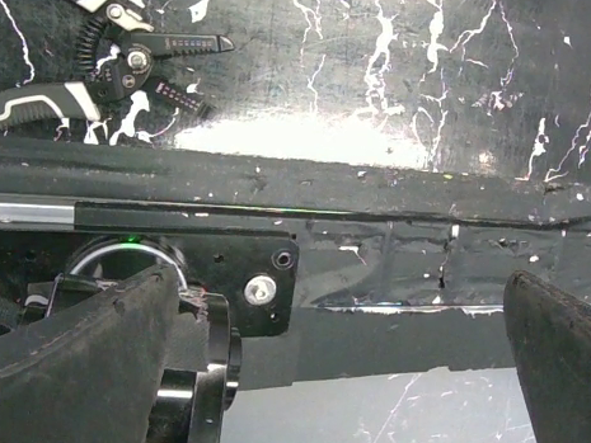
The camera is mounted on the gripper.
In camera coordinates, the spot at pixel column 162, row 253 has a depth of 30.6 cm.
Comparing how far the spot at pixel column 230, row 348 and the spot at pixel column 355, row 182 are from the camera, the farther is the spot at pixel column 355, row 182.
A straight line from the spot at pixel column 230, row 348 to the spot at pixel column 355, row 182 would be 16.3 cm long.
